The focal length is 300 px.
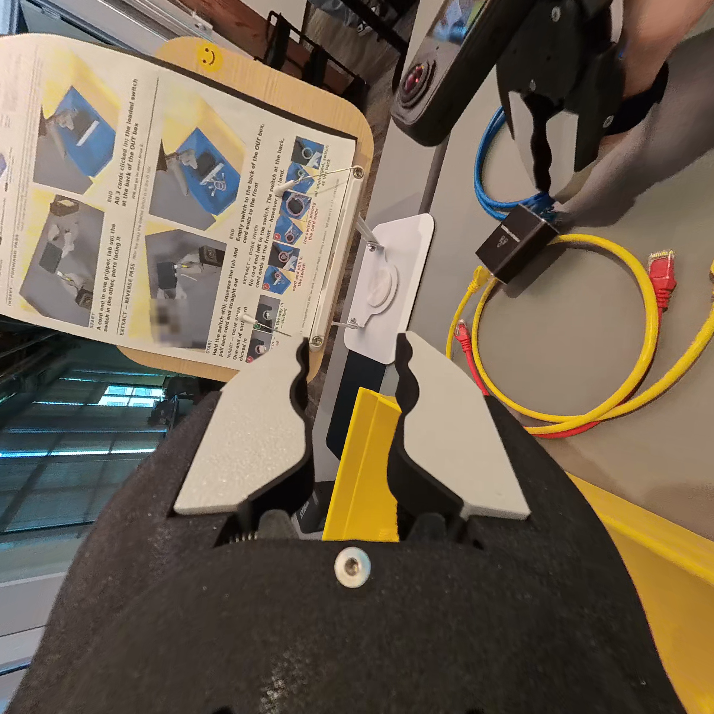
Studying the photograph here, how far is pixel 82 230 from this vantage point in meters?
0.31

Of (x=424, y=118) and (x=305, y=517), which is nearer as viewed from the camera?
(x=424, y=118)

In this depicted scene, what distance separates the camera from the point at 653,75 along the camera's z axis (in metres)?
0.17

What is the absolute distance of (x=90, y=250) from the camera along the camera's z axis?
31.3 centimetres

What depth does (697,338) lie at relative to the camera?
19.1 cm

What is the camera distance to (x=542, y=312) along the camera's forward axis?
281 millimetres

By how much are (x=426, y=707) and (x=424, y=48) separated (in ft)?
0.81

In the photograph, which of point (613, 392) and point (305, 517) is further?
point (305, 517)

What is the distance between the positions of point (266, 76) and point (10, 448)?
20.005 feet

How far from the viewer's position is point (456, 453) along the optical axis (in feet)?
0.24

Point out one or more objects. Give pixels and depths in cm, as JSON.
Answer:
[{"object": "wooden board", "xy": [253, 77], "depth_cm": 31.1}, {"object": "yellow bin", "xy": [367, 463], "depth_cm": 35.3}, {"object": "switch", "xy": [515, 247], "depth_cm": 26.9}]

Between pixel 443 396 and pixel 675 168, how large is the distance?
28.5cm

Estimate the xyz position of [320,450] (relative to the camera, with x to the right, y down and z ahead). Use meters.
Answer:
(-0.072, 0.185, 0.591)

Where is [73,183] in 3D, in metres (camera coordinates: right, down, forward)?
(-0.289, -0.176, 0.305)

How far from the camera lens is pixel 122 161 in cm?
30.3

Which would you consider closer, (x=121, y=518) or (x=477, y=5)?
(x=121, y=518)

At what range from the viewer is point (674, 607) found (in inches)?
7.37

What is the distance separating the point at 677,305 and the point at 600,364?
0.195 feet
